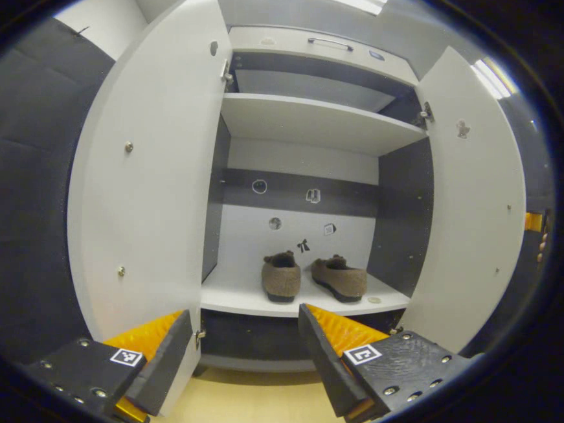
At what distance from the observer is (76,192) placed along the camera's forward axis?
2.75 inches

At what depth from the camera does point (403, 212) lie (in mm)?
527

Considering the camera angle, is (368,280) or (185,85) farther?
(368,280)

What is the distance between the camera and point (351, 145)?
0.595 metres

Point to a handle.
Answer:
(330, 41)

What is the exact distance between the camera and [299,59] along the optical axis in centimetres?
37.2

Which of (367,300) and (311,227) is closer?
(367,300)

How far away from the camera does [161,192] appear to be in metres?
0.172

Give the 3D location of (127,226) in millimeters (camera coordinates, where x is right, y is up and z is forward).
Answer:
(-113, -14, 121)

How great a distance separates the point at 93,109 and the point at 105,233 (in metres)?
0.092

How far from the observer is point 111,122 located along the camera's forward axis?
8.4 cm

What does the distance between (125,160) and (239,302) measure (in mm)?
377

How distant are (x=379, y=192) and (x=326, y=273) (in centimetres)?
37.3

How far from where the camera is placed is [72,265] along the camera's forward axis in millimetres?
68

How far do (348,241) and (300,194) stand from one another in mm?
243

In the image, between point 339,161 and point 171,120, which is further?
point 339,161

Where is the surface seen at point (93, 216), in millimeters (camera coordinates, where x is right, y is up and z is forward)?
(-109, -4, 84)

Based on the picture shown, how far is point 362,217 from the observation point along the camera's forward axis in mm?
670
